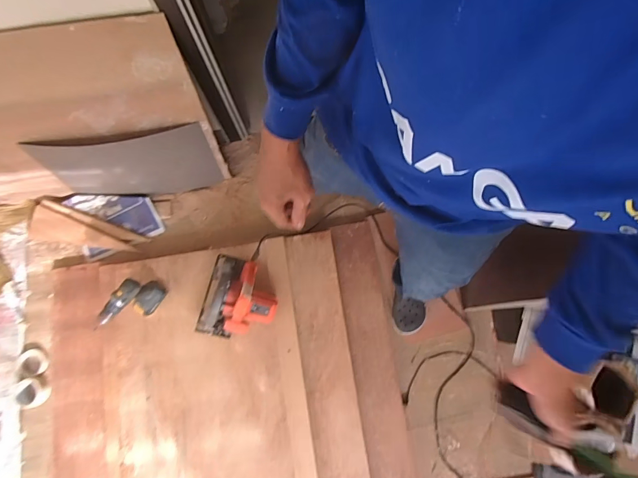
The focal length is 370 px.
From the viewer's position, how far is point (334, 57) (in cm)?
38.8

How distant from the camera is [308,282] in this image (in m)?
1.375

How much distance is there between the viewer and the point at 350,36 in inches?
14.76

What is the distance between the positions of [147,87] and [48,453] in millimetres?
1238

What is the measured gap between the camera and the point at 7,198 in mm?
1432

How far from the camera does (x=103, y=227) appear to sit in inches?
56.09

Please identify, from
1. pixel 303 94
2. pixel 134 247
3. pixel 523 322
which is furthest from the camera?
pixel 134 247

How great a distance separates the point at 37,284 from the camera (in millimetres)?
1413

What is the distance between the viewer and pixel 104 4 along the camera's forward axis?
85.5 cm

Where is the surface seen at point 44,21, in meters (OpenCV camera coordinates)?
(-0.631, -0.499, 0.861)

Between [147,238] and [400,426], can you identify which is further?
[147,238]

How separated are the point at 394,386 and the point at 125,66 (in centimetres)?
131.2

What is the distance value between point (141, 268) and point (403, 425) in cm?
108.7

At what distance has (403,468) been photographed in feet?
4.141

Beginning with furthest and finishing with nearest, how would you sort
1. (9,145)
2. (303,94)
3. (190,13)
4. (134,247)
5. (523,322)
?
(134,247)
(9,145)
(523,322)
(190,13)
(303,94)

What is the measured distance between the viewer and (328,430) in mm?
1240

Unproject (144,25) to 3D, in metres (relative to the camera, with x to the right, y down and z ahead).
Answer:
(-0.426, -0.522, 0.917)

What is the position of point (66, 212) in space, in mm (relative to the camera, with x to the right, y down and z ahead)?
(-956, -99, 1419)

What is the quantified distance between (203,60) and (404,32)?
41.54 inches

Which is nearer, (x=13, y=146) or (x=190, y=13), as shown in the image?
(x=190, y=13)

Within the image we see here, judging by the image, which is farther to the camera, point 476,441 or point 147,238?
point 147,238

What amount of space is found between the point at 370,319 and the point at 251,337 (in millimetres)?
436

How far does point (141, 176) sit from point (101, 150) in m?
0.163
